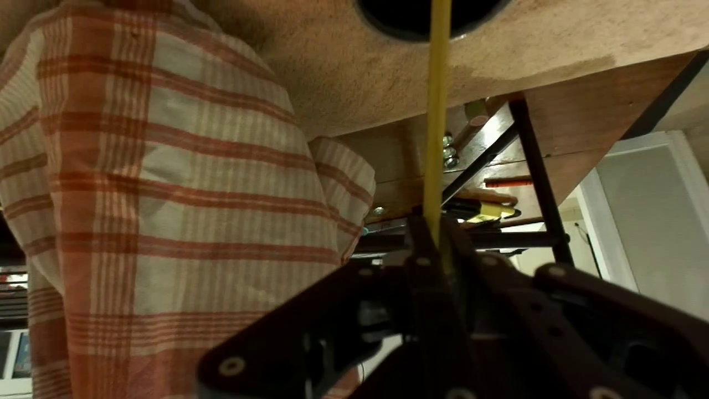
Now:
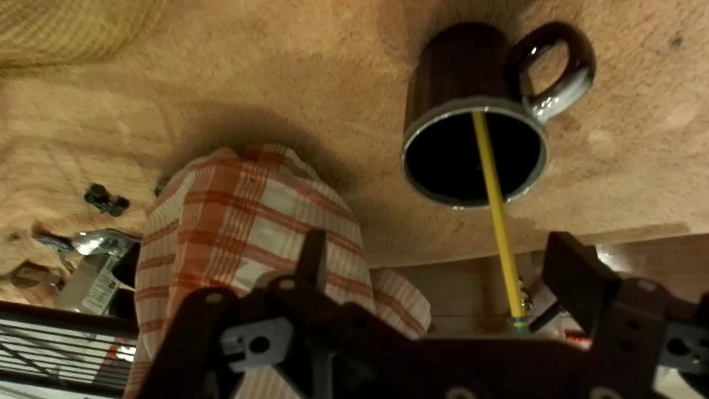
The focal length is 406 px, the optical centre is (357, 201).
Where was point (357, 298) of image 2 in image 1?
[299, 173]
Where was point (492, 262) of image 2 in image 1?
[419, 118]
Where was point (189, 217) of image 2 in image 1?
[51, 96]
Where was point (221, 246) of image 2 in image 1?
[112, 129]
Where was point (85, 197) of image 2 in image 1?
out of view
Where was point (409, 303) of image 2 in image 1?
[352, 172]
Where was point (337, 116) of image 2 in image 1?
out of view
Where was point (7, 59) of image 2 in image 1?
out of view
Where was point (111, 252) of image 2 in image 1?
out of view
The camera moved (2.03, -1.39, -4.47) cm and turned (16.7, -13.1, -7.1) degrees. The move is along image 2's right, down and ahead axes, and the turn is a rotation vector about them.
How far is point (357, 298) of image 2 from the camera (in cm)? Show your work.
In image 1: (299, 173)
Lens distortion: small
Corrected for the turn = (299, 173) rotated by (-16.7, 13.1, 7.1) degrees = (389, 292)
Shift in x = 389 - 357 = 32 px
Pixels from centre = 389 - 357 = 32 px
Depth = (focal length × move right - pixels from centre × move ahead) / shift = (406 × 2.03 - 32 × (-4.47)) / 32 = (824.18 - (-143.04)) / 32 = 967.22 / 32 = 30.2 cm
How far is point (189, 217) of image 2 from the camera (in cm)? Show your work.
In image 1: (51, 96)
Lens distortion: small
Corrected for the turn = (51, 96) rotated by (-16.7, 13.1, 7.1) degrees = (191, 196)
Shift in y = 196 - 217 = -21 px
Pixels from centre = 196 - 201 = -5 px
Depth = (focal length × move down - pixels from centre × move ahead) / shift = (406 × (-1.39) - (-5) × (-4.47)) / (-21) = (-564.34 - 22.35) / (-21) = -586.69 / (-21) = 27.9 cm
